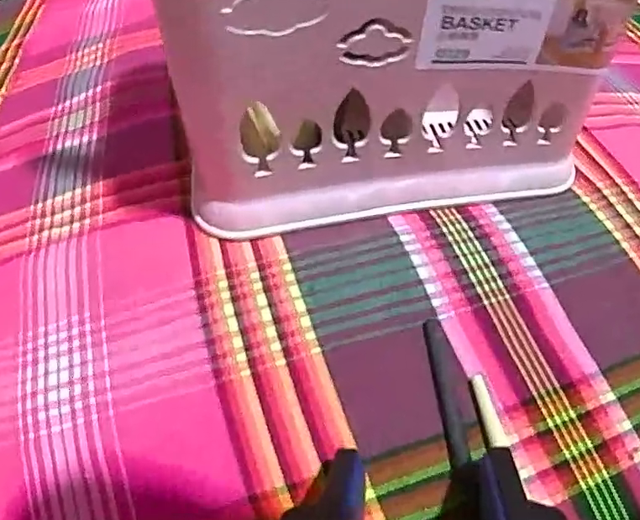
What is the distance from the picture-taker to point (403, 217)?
0.175 meters

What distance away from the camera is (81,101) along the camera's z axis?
0.773ft

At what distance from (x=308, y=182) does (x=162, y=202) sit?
0.189 ft

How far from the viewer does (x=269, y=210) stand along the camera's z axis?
0.170 m

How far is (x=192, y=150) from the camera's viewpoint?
0.155 metres

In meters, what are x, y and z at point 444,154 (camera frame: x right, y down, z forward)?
(0.040, -0.036, 0.166)

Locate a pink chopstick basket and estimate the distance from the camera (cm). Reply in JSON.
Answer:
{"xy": [376, 32], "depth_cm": 12.6}

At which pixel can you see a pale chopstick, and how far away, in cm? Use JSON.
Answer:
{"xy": [483, 414], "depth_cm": 12.9}

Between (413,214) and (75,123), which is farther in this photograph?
(75,123)

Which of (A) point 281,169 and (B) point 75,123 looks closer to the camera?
(A) point 281,169

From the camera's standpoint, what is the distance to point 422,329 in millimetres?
146

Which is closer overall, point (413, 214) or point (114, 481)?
point (114, 481)

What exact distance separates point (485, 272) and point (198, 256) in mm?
93

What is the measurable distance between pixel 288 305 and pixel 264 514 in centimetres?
6.1

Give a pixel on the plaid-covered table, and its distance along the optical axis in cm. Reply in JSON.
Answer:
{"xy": [6, 342], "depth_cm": 15.1}

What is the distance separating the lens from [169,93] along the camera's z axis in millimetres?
231

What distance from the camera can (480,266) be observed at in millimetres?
160

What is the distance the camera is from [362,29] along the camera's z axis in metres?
0.126

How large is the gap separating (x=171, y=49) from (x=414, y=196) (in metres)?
0.094

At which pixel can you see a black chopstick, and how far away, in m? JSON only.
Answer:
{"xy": [438, 366], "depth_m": 0.139}

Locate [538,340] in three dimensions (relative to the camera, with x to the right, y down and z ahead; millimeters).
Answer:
(65, 23, 142)
